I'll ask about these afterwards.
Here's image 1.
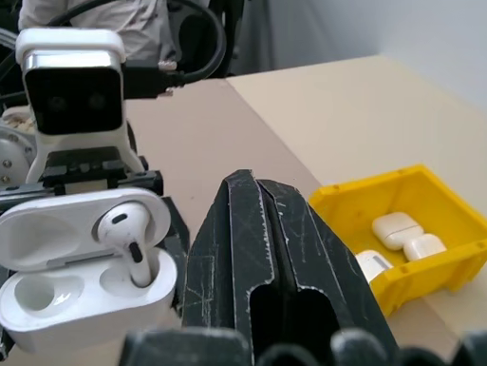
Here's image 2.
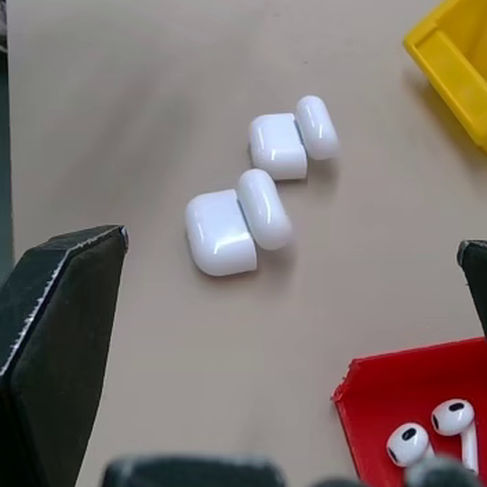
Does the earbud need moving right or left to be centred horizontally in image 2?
left
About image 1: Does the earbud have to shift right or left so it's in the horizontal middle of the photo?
right
